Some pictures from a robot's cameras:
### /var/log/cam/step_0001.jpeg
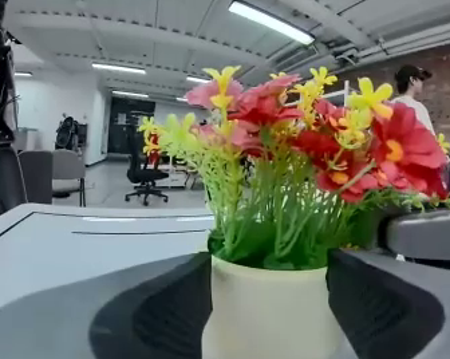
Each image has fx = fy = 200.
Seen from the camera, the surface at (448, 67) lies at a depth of 1.34 m.
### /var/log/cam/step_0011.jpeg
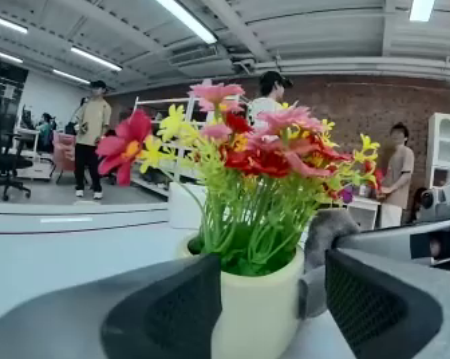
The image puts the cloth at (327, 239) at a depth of 0.15 m.
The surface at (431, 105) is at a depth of 1.77 m.
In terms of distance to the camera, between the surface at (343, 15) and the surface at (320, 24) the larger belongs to the surface at (320, 24).
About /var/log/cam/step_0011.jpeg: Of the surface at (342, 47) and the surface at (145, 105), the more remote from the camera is the surface at (145, 105).
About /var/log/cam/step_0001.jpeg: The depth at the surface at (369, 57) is 2.29 m.
